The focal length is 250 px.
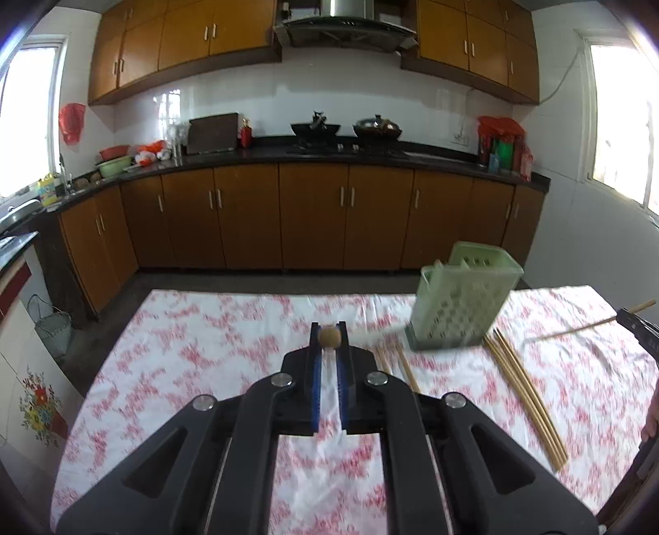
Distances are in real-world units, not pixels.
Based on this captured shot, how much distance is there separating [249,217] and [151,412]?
1.32 meters

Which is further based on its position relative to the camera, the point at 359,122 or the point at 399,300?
the point at 359,122

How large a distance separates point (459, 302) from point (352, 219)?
122.3 centimetres

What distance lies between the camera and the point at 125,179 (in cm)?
121.7

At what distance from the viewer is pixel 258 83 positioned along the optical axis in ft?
4.81

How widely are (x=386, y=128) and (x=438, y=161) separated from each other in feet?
1.48

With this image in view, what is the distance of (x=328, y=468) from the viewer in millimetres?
194

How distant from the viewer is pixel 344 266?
1.64 meters

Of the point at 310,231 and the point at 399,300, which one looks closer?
the point at 399,300

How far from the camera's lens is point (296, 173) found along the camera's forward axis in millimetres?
1310

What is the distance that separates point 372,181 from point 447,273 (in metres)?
1.20

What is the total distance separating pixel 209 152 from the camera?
5.280 feet

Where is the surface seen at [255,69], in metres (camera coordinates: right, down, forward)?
(-0.540, -1.497, 1.405)

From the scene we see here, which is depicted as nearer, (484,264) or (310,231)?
(484,264)

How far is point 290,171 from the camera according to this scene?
51.22 inches

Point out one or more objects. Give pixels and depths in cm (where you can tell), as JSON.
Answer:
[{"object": "black counter", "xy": [317, 158], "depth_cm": 127.1}, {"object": "pale green perforated utensil holder", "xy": [464, 303], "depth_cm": 28.9}, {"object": "table", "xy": [206, 370], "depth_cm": 28.8}, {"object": "wire basket", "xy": [54, 330]}, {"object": "chopstick seen end-on", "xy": [329, 336]}]

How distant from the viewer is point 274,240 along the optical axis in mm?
1505

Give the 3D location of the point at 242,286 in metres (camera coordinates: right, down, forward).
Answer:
(-0.537, 0.112, 1.525)
